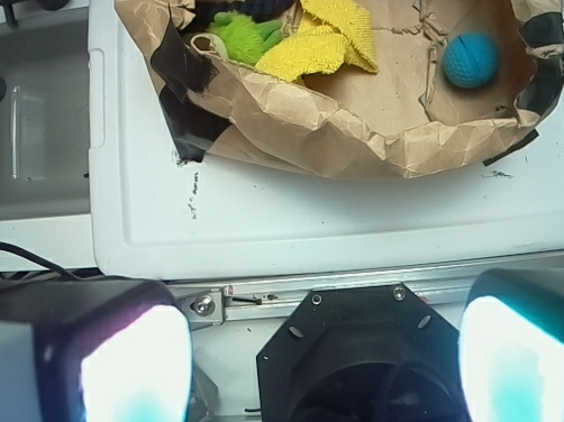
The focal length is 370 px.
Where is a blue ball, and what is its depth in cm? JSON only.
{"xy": [471, 57], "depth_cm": 26.1}
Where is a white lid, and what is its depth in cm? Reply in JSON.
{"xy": [343, 211], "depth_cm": 28.9}
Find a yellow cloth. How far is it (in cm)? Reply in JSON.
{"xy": [315, 38], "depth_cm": 26.2}
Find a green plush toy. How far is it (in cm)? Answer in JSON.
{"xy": [242, 36], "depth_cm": 27.1}
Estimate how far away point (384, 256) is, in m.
0.285
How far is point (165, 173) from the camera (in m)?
0.290
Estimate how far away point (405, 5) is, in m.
0.307
